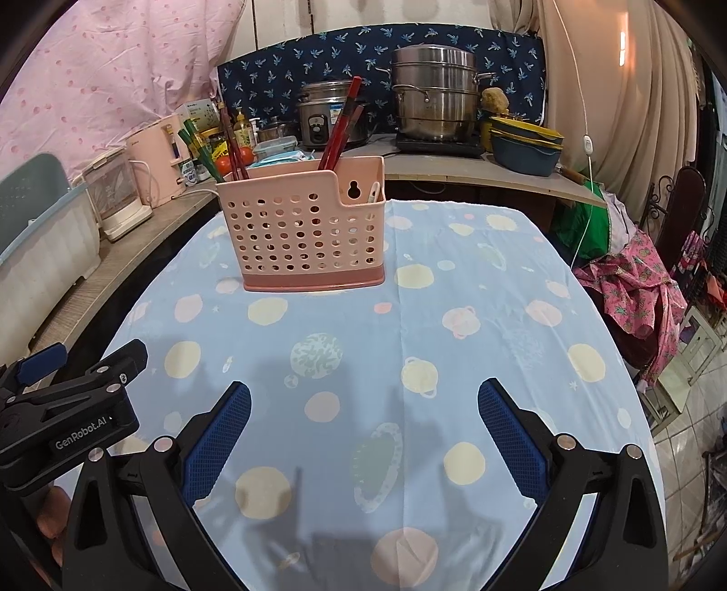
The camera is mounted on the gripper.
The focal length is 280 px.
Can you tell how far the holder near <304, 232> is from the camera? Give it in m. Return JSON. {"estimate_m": 0.292}
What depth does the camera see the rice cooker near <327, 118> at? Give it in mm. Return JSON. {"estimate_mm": 776}
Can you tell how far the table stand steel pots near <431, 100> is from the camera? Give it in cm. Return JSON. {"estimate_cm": 63.8}
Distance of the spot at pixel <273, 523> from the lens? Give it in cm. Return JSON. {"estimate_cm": 15.2}
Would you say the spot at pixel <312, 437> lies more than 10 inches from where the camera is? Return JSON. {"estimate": false}
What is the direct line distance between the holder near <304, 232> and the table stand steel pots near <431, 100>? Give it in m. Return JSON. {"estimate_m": 0.669}
